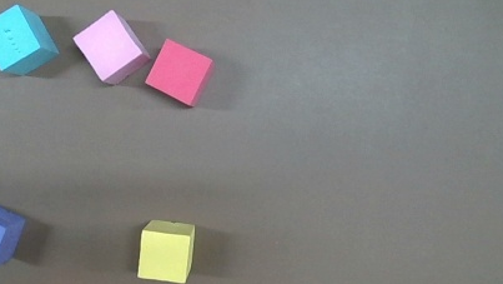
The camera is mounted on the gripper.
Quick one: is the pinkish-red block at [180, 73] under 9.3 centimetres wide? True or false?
true
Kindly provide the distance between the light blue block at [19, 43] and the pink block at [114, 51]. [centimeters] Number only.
11.6
